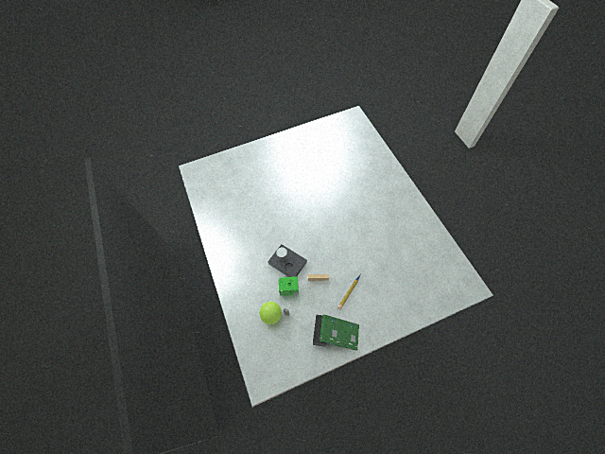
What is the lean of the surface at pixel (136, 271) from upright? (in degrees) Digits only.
0
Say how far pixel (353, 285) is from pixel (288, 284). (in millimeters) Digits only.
210
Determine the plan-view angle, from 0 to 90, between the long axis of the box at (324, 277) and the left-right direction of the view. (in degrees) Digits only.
0
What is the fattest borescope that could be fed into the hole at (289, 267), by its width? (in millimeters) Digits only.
30
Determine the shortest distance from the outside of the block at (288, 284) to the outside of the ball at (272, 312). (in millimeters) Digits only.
34
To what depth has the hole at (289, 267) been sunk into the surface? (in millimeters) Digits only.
8
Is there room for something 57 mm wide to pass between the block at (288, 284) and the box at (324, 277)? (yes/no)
No
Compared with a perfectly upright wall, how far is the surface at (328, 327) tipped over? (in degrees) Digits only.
58
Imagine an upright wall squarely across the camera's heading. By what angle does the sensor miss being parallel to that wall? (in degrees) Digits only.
62
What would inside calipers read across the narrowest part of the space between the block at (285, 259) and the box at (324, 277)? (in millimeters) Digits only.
31
